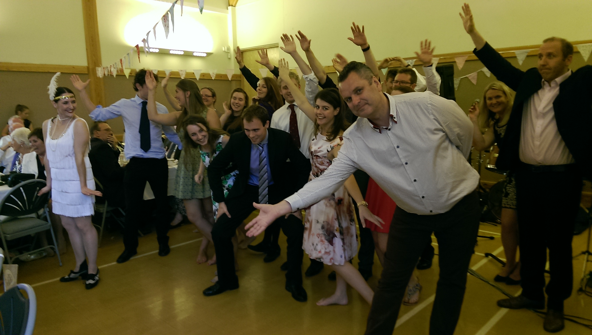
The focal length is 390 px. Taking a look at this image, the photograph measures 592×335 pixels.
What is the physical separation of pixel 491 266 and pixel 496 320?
3.39 ft

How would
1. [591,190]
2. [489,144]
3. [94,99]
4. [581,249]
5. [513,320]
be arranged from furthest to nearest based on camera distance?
1. [94,99]
2. [591,190]
3. [581,249]
4. [489,144]
5. [513,320]

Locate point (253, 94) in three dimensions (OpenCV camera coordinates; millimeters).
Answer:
(-1124, -1926, 10227)

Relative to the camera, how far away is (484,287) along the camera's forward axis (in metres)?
3.11

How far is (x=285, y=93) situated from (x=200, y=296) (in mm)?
1873

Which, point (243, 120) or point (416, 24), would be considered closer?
point (243, 120)

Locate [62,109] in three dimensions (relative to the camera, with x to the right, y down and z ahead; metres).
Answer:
(-1.86, -0.46, 3.10)

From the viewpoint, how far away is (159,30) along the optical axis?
9531 mm

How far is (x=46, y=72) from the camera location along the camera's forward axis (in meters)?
7.77

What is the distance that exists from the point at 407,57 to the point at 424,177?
585 centimetres

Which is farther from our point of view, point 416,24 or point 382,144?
point 416,24

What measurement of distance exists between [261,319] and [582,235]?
3817 mm

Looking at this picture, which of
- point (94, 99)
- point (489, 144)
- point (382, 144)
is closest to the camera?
point (382, 144)

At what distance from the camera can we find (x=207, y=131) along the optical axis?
10.7 ft

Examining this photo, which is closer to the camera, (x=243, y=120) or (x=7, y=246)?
(x=243, y=120)

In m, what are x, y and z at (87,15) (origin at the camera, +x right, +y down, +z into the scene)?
(-4.38, -3.19, 8.15)

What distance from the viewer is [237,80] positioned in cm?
1078

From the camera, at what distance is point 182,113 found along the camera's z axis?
3793 mm

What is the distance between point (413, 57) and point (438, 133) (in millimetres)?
5639

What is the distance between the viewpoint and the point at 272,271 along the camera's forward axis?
3.57m

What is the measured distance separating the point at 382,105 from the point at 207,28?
366 inches

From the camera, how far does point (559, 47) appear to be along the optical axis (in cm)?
235

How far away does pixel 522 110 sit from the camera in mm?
2584
